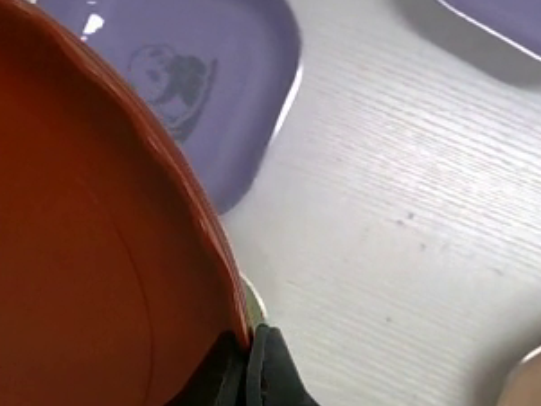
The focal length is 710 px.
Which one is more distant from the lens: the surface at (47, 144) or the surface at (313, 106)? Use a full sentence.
From the camera's viewpoint, the farther of the surface at (47, 144) and the surface at (313, 106) is the surface at (313, 106).
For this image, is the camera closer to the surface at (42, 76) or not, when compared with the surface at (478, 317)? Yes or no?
Yes.
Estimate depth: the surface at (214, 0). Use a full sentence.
The distance from the camera to the surface at (214, 0) is 39.5cm.
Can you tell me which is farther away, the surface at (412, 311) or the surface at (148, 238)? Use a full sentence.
As for the surface at (412, 311) and the surface at (148, 238), the farther away is the surface at (412, 311).
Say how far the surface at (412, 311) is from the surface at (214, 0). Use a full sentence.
From the surface at (412, 311) to the surface at (214, 0) it is 20.2cm.
